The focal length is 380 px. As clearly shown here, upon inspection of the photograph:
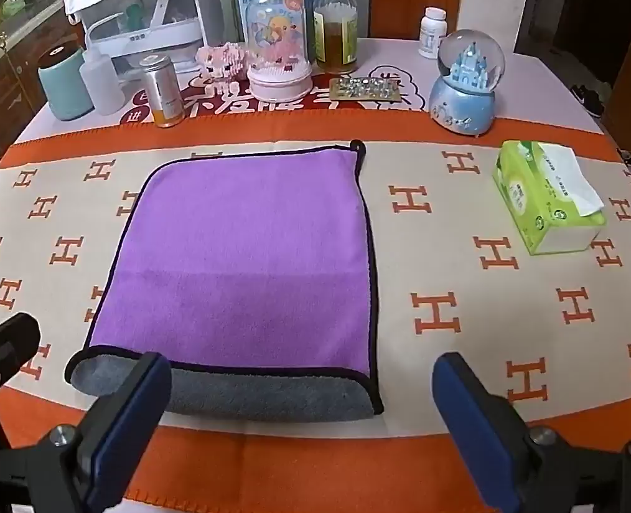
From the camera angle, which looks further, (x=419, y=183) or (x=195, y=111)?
(x=195, y=111)

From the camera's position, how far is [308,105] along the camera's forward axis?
56.8 centimetres

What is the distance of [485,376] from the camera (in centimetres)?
32.2

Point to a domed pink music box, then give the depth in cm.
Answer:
[279, 55], 53.9 cm

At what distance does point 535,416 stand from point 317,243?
0.943ft

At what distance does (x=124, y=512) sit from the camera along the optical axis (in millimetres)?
251

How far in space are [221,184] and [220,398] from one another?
0.877 feet

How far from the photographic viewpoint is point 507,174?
423 millimetres

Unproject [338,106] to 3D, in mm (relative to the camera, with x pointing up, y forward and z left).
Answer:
(235, 563, -37)

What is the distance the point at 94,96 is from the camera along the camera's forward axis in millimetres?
562

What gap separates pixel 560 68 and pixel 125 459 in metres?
3.274

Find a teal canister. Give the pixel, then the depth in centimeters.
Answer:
[63,82], 53.0 centimeters

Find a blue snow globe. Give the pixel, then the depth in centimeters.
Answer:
(465, 82), 47.2 centimeters

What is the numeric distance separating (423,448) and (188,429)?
8.12 inches

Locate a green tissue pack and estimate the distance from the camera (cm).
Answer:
(545,197), 36.6 cm

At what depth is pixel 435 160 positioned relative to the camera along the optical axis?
488 mm

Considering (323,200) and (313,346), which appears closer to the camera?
(313,346)

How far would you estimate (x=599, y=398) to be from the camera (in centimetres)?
29.5

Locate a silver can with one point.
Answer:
(160, 91)

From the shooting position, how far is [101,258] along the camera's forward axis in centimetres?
40.9

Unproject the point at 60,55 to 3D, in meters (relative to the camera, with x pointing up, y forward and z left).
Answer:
(0.368, 0.508, 0.464)

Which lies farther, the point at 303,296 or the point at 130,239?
the point at 130,239
